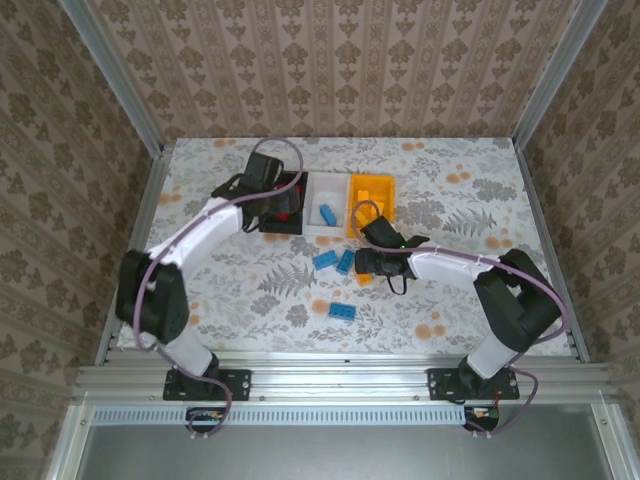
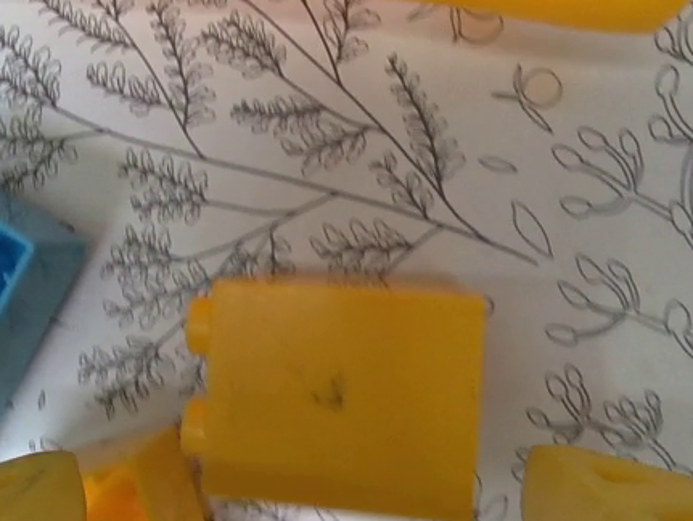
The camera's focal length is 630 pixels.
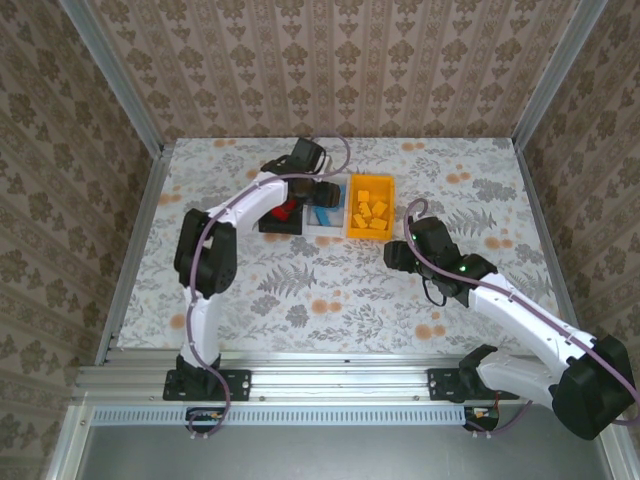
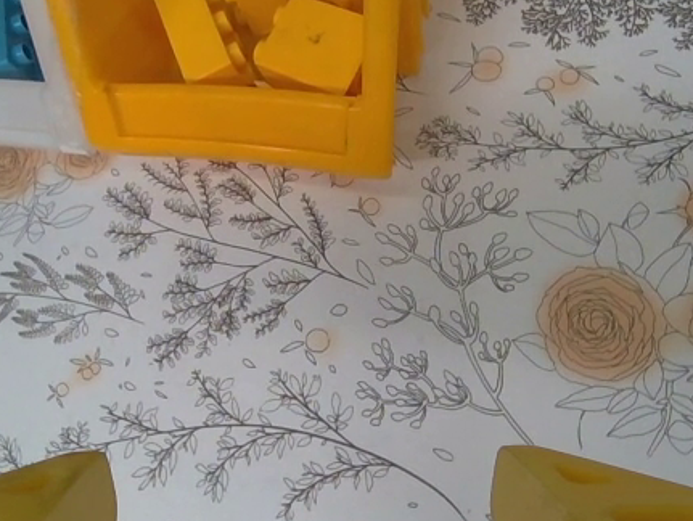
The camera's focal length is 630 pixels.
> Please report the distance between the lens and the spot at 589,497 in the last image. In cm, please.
7.6 cm
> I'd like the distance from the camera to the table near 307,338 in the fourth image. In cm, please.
23.6 cm
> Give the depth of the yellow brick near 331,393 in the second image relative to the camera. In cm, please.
8.8 cm
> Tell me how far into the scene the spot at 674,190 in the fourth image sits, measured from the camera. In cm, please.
22.5 cm
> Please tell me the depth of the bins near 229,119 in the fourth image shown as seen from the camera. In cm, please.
21.9 cm
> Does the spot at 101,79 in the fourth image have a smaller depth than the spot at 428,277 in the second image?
no
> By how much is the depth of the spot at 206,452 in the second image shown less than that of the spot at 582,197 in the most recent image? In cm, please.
14.0 cm
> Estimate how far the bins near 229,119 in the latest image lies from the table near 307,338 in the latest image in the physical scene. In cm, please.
8.5 cm
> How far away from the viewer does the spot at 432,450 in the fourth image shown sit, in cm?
21.9 cm
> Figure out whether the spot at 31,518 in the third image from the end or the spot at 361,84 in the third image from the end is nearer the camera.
the spot at 31,518 in the third image from the end
